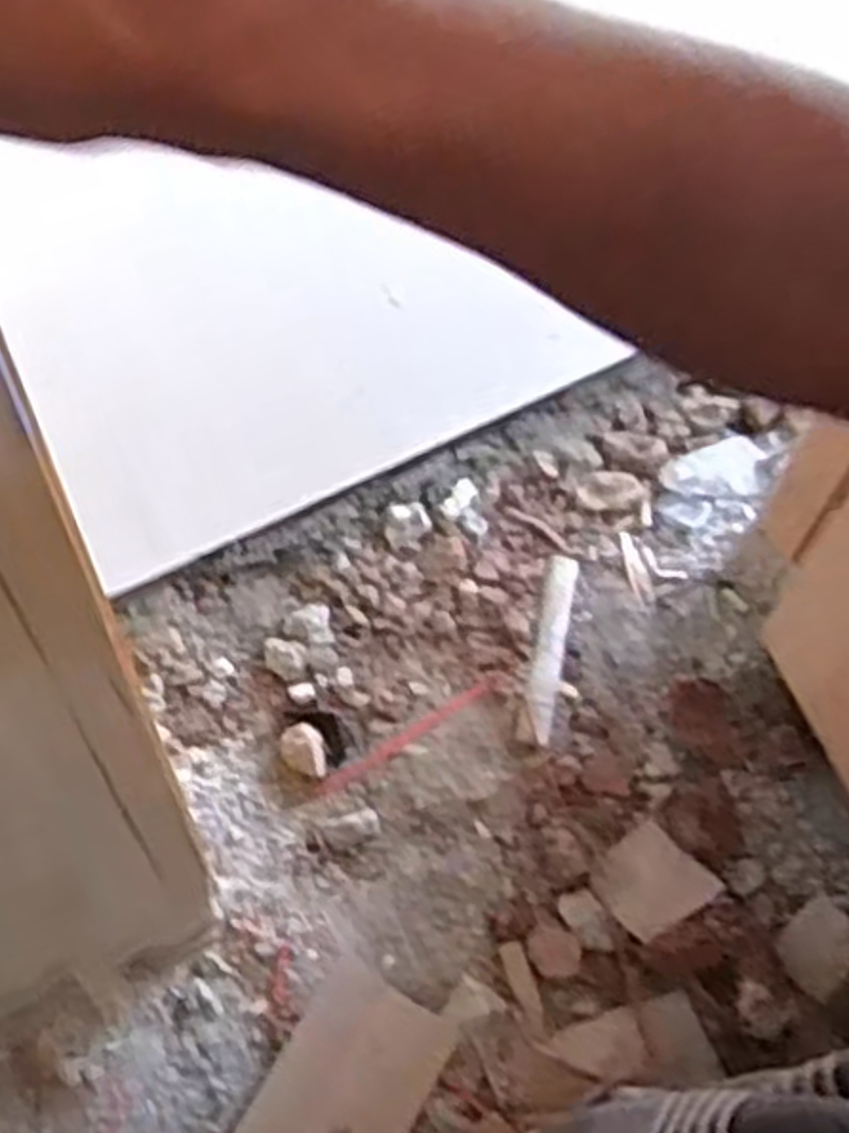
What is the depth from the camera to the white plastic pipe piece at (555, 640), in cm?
159.5
